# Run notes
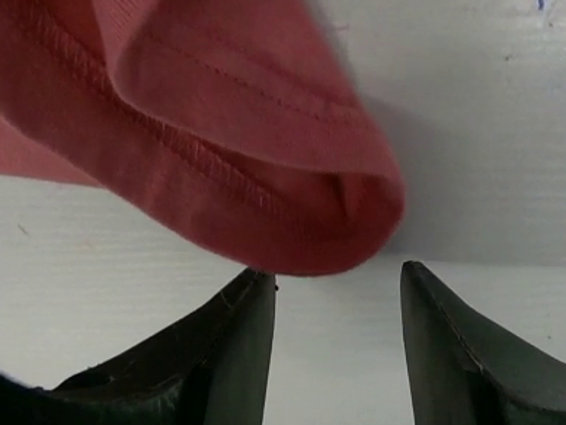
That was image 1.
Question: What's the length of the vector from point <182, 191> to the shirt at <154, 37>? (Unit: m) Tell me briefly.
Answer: 0.032 metres or so.

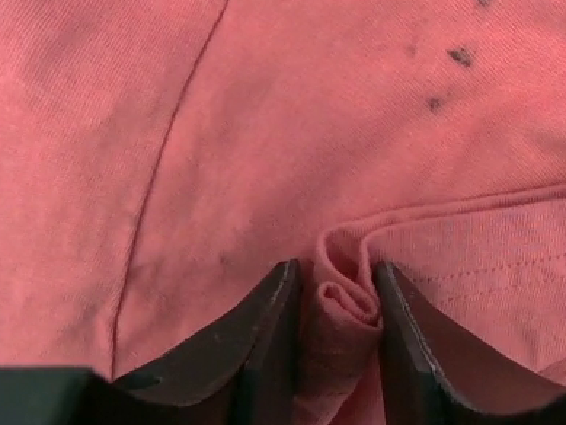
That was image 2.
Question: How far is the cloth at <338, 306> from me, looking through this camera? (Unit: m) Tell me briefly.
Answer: It's about 0.129 metres away.

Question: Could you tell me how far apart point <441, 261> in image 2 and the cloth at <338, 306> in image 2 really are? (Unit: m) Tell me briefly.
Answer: Looks like 0.030 metres.

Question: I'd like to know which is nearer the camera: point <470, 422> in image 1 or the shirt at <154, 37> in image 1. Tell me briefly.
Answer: Looks like point <470, 422> in image 1.

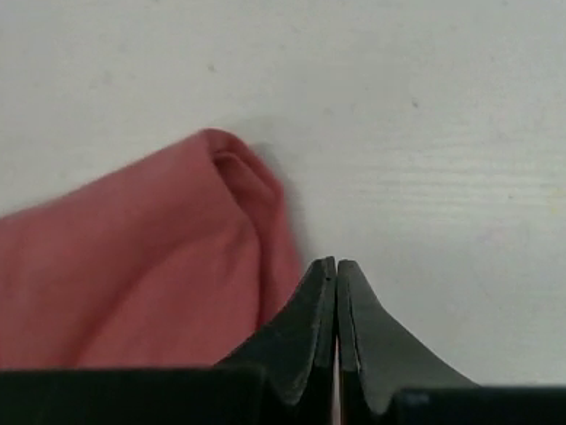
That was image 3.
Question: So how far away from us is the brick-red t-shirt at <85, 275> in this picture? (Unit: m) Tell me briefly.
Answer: Maybe 0.283 metres.

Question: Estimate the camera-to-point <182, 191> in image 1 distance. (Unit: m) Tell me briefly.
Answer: 0.124 metres from the camera.

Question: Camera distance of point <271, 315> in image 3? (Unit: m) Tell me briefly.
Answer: It's about 0.262 metres away.

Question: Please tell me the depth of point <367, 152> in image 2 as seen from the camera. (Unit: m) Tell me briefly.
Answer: The camera is 0.145 metres from point <367, 152> in image 2.

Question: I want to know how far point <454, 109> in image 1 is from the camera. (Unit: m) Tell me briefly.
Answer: Maybe 0.127 metres.

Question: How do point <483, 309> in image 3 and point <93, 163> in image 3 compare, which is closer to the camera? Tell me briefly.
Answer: Looks like point <483, 309> in image 3.

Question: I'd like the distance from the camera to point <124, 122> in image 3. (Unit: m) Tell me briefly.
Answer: Maybe 0.301 metres.

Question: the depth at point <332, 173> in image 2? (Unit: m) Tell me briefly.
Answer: 0.147 metres, roughly.

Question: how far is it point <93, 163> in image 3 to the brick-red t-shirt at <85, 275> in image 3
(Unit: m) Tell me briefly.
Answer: I'd say 0.060 metres.

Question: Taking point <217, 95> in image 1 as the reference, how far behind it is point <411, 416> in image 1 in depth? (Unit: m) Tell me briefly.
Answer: Point <411, 416> in image 1 sits 0.082 metres further back.

